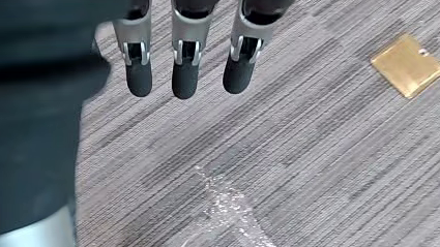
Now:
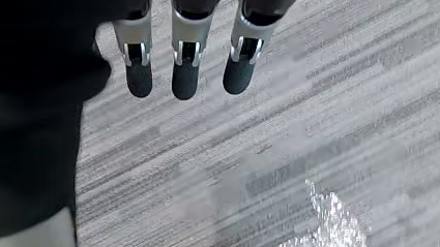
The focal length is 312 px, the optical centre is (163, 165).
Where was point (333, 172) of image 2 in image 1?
[218, 153]
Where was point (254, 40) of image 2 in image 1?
on the gripper
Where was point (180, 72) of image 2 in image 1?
on the gripper
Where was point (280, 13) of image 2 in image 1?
on the gripper
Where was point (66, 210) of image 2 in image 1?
on the gripper
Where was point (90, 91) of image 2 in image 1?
on the gripper
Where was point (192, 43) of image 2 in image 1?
on the gripper
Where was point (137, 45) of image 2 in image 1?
on the gripper
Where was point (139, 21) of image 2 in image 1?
on the gripper
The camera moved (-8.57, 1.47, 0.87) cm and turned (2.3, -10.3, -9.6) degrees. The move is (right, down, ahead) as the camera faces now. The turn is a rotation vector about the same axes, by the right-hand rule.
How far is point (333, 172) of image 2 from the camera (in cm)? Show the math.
Same point in image 1: (218, 153)
Lens distortion: small
With the camera's turn undone = (218, 153) rotated by (-2.3, 10.3, 9.6) degrees = (278, 180)
Shift in x = 278 − 333 = -55 px
Pixels from centre = 278 − 163 = 115 px
Depth = (focal length × move right − pixels from centre × move ahead) / shift = (312 × (-8.57) − 115 × 0.87) / (-55) = (-2673.84 − 100.05) / (-55) = -2773.89 / (-55) = 50.4 cm
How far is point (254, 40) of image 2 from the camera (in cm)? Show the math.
Same point in image 1: it moves with the camera, so can't triangulate
Depth ≈ 15.1 cm
